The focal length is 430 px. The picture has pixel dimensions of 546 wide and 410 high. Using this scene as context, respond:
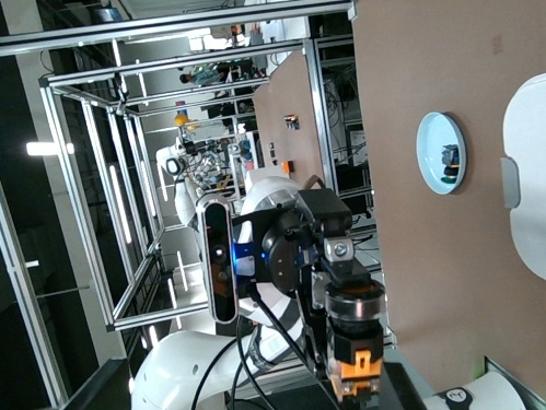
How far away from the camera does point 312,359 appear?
0.326 meters

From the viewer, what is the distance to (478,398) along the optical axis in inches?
31.22

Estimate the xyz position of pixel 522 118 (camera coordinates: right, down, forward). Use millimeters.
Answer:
(279, -97, 464)

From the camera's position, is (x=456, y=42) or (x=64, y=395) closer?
(x=456, y=42)

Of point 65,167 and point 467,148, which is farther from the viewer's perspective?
point 65,167

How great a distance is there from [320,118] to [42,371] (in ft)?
4.978

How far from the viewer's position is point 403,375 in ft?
0.429

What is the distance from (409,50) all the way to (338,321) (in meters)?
0.948

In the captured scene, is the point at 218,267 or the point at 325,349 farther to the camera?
the point at 218,267

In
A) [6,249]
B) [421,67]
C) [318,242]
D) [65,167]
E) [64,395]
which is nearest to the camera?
[318,242]

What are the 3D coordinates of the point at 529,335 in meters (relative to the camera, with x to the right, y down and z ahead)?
(0.469, 0.239, 0.749)

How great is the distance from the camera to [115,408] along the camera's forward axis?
13.7 centimetres

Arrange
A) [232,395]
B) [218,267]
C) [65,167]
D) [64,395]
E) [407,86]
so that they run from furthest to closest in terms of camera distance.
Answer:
[65,167]
[64,395]
[407,86]
[232,395]
[218,267]

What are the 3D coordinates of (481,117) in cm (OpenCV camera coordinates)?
(39.3, -16.4, 78.4)

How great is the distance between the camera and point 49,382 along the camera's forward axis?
1.361m

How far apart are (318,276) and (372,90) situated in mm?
1105

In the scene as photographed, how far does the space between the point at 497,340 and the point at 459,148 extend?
40.6 centimetres

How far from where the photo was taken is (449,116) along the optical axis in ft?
2.875

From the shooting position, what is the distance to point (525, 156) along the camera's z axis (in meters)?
0.471

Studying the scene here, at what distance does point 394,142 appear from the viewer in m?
1.195

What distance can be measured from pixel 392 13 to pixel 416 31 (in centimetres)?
14.3

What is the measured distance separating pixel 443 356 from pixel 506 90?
734mm

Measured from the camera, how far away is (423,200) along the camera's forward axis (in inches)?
42.42
